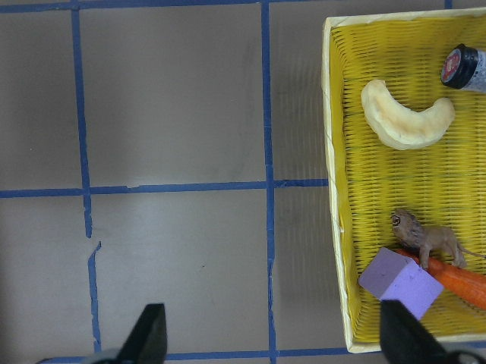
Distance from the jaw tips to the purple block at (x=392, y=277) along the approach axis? About 0.243 m.
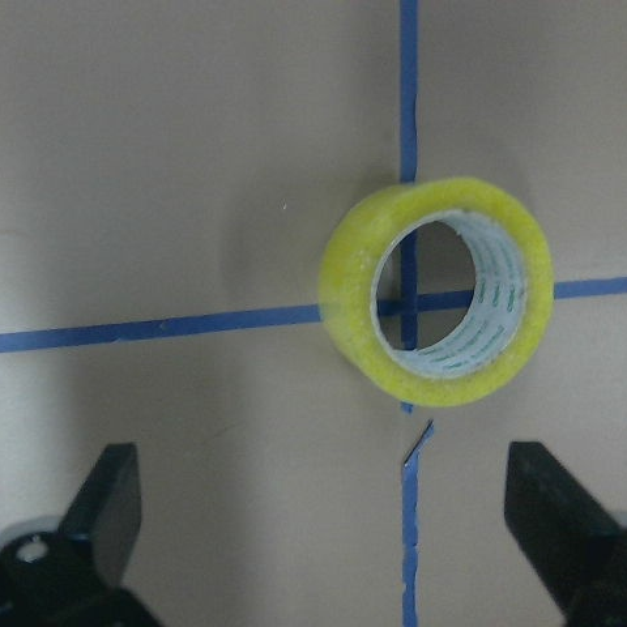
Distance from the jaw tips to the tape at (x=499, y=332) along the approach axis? About 0.163 m.
